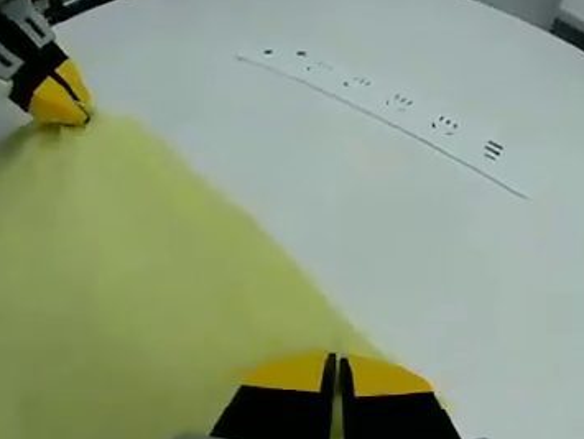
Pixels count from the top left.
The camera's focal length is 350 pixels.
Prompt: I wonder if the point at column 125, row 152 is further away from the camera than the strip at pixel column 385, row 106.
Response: No.

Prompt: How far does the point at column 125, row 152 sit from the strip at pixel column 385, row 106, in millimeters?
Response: Approx. 197 mm.

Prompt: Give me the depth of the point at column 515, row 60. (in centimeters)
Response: Approx. 36.0 cm.

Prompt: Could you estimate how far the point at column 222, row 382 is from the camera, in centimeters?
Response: Approx. 11.7 cm.

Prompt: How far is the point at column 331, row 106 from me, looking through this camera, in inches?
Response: Approx. 10.0 in.

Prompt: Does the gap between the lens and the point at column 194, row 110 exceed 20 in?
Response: No.

